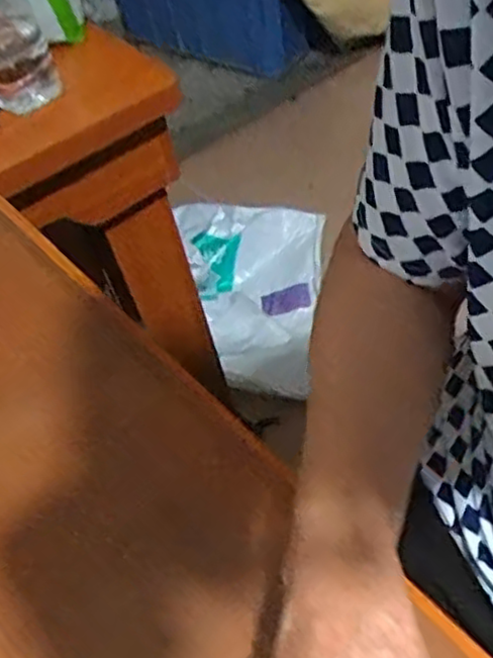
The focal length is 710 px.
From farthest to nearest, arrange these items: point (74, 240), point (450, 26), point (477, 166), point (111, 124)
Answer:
point (74, 240), point (111, 124), point (477, 166), point (450, 26)

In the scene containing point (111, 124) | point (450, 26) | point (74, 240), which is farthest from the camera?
point (74, 240)

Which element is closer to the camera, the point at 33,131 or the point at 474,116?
the point at 474,116

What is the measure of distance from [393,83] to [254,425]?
0.861m

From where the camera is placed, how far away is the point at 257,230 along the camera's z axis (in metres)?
1.369

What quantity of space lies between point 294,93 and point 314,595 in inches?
67.97

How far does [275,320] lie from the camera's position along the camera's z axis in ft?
3.962

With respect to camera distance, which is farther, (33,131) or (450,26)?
(33,131)

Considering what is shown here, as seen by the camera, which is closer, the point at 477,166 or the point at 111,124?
the point at 477,166

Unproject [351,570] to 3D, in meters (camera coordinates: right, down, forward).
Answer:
(0.037, 0.085, 0.244)

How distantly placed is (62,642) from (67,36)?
615mm

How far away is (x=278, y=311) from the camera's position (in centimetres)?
129.8

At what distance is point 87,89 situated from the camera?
0.765 m

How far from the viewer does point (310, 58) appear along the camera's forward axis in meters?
1.893

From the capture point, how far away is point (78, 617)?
349mm

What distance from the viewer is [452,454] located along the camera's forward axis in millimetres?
440

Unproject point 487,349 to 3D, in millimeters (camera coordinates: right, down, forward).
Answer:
(121, 10, 345)

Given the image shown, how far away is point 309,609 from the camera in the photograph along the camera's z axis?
0.239 m

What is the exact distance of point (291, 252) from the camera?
138.2 centimetres

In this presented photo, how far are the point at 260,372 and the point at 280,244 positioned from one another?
348 millimetres

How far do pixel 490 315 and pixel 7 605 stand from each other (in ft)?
0.898

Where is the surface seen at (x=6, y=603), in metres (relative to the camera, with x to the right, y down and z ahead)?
(-0.116, 0.135, 0.357)
